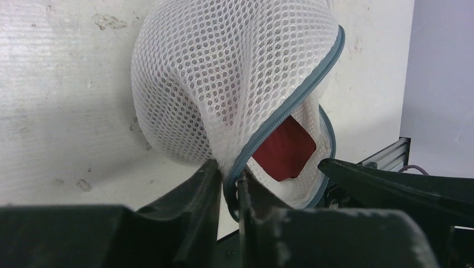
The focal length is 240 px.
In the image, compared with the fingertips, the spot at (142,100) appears higher.
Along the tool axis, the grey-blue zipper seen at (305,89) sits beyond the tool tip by 0.8 centimeters.
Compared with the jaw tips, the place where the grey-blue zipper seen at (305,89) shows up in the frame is higher.
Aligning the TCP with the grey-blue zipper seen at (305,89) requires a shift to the right.
